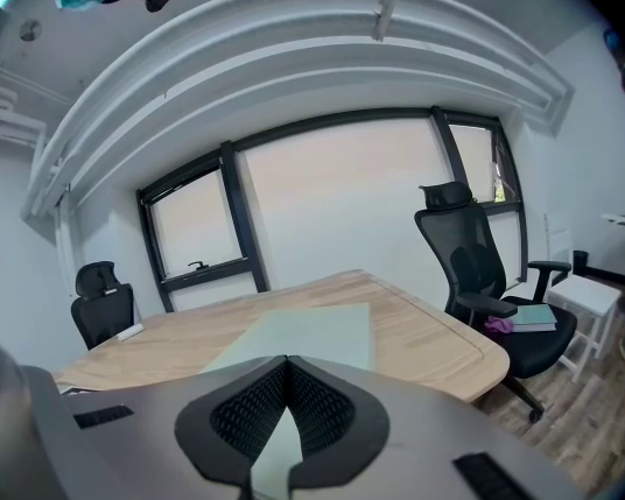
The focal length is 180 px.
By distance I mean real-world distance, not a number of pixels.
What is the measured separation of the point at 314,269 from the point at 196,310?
74.7cm

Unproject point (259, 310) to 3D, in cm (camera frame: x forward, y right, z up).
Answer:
(57.2, -18.4, -21.2)

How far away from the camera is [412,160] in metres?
1.146

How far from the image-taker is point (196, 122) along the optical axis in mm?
811

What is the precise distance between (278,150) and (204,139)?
1.623ft

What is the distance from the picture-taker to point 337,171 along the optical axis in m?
1.139

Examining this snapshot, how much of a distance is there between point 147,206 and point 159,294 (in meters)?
0.725

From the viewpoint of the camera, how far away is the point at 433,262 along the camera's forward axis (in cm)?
117.2

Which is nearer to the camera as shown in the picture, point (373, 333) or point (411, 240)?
point (373, 333)

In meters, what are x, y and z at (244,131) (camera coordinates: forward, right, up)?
(1.005, -0.428, 0.797)

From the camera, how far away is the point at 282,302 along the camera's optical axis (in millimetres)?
612

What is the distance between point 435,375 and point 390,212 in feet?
3.678

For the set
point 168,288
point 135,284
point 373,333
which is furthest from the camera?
point 168,288

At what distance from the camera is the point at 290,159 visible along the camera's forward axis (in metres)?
1.130

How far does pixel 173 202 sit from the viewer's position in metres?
1.099

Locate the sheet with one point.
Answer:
(318, 328)

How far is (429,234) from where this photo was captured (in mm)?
784
